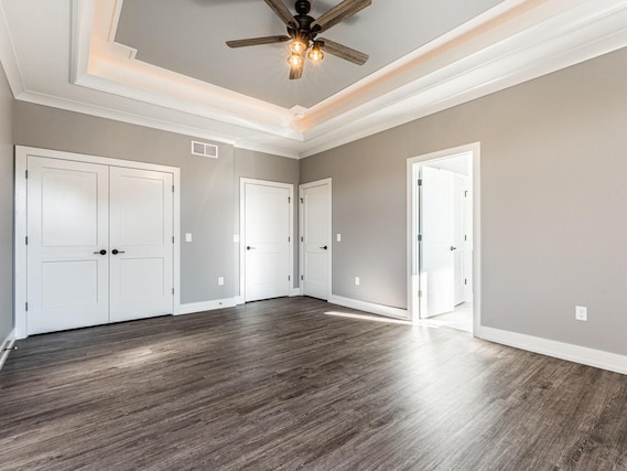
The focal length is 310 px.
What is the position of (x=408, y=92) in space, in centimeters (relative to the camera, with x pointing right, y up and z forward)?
(105, 160, 351)

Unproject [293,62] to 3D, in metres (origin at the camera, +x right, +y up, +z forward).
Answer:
(-0.17, 1.49, 2.69)

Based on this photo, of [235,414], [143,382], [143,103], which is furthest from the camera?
[143,103]

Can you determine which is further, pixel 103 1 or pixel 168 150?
pixel 168 150

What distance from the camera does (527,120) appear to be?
3089 millimetres

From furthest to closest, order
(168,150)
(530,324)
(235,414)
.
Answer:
(168,150) > (530,324) > (235,414)

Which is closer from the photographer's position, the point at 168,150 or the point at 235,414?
the point at 235,414

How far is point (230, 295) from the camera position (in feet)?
16.4

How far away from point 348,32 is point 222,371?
318 centimetres

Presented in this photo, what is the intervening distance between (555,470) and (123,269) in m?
4.49

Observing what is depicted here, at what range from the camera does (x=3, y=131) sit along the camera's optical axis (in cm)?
293

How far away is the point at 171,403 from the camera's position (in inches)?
83.0

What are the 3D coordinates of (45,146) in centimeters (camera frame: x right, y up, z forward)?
(-306, 102, 353)

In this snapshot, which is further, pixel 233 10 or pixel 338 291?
pixel 338 291

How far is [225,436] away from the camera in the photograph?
1.77 meters

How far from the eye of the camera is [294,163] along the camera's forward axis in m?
5.92

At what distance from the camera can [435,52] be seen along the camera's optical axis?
123 inches

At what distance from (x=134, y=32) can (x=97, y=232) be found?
2333mm

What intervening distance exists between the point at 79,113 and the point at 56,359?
2.79 meters

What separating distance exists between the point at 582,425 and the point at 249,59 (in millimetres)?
3996

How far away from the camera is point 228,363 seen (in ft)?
9.09

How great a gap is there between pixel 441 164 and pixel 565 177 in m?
1.79

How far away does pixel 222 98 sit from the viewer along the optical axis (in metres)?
4.20
